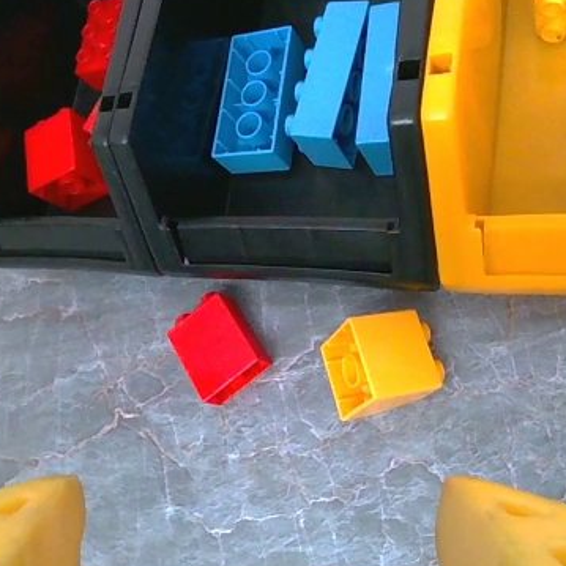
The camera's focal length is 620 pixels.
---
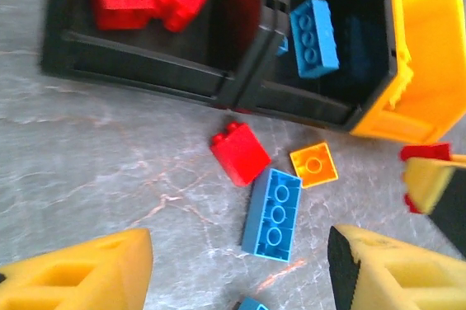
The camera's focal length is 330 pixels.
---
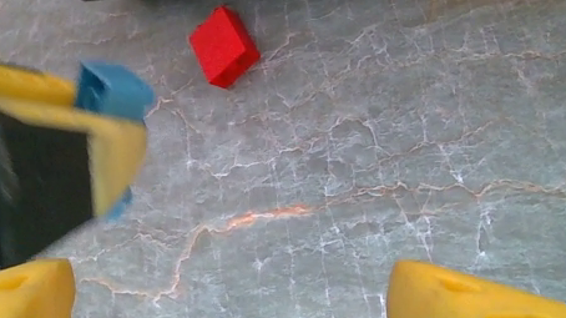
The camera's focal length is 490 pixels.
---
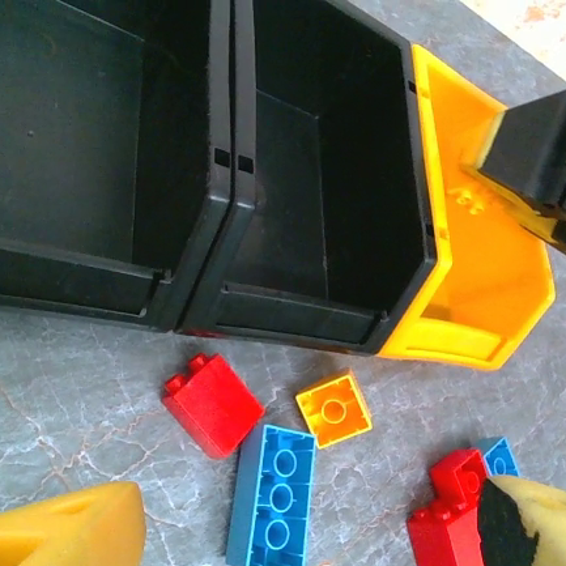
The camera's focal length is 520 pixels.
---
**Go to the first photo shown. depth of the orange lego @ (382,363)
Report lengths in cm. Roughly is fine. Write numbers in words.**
Twenty-two centimetres

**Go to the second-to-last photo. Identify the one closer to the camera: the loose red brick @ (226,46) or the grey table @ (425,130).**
The grey table

